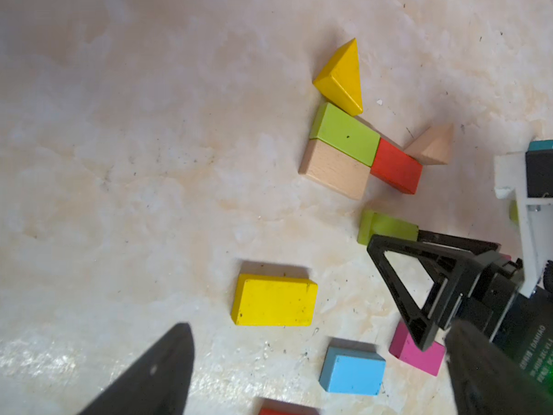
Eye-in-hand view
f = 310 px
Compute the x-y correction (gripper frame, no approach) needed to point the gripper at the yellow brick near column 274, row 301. Left 3.3 centimetres / down 9.7 centimetres
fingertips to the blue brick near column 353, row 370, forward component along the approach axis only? 9.8 centimetres
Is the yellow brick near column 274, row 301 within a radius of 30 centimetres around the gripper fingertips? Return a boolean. True
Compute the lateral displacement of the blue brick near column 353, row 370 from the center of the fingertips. Right 2.8 centimetres
